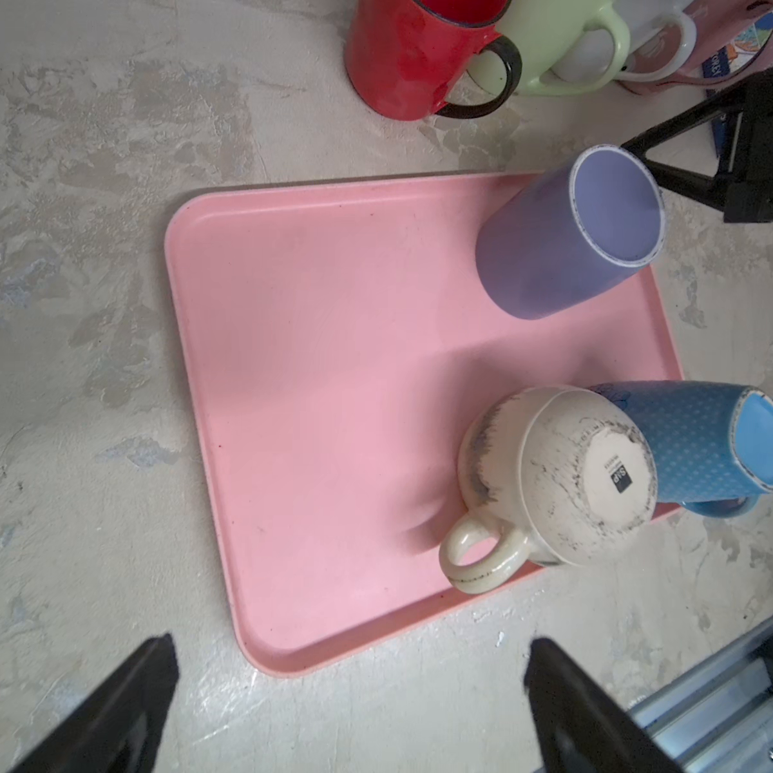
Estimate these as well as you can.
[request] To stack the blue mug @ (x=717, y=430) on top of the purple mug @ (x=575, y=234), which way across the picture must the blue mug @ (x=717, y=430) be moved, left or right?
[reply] left
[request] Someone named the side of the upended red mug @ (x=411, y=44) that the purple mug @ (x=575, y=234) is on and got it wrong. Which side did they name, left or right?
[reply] left
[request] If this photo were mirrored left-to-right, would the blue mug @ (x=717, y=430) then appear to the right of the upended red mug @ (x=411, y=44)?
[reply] no
